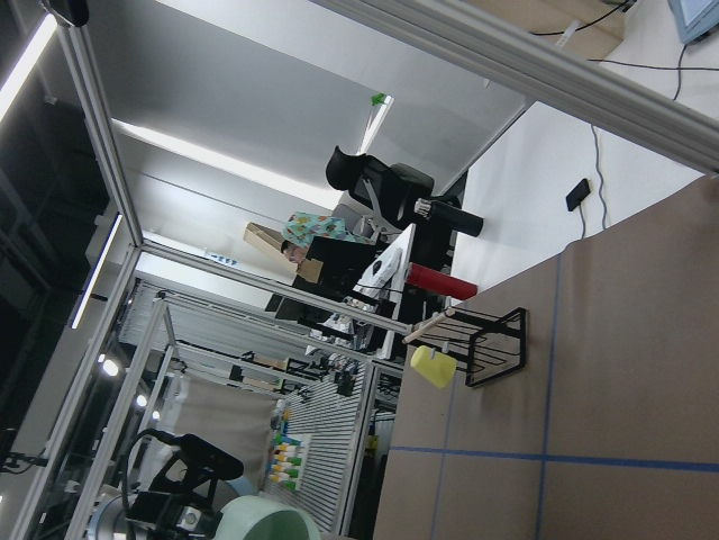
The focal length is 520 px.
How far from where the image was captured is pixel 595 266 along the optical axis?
922 mm

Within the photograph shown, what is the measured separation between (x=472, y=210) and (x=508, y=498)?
3.632 ft

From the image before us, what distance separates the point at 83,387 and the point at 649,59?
161.1cm

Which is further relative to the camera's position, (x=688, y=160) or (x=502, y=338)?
(x=502, y=338)

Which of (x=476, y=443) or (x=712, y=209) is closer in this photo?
(x=712, y=209)

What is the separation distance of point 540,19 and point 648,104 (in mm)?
806

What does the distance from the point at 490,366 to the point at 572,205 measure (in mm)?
430

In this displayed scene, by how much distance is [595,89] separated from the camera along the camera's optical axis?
609 millimetres

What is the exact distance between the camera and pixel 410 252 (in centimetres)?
258.1

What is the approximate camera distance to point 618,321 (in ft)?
2.699

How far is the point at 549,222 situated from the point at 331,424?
1.582 meters

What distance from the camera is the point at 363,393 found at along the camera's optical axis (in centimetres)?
219.2

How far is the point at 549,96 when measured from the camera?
634 millimetres

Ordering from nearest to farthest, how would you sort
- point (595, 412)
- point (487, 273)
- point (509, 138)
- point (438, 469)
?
point (595, 412) → point (438, 469) → point (487, 273) → point (509, 138)

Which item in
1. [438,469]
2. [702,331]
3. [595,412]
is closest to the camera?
[702,331]

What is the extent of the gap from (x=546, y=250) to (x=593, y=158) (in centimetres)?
24.3

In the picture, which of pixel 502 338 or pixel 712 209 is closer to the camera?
pixel 712 209

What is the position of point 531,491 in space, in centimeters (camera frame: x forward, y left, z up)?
(90.0, -29.9, -38.7)

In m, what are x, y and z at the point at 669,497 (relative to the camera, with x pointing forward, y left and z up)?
(0.640, -0.384, -0.285)

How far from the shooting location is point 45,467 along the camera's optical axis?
1.312 meters

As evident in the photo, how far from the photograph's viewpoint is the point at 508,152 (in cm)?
171.2

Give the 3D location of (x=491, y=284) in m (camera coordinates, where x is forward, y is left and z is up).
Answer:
(1.523, -0.387, -0.047)

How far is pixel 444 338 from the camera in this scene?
4.018ft
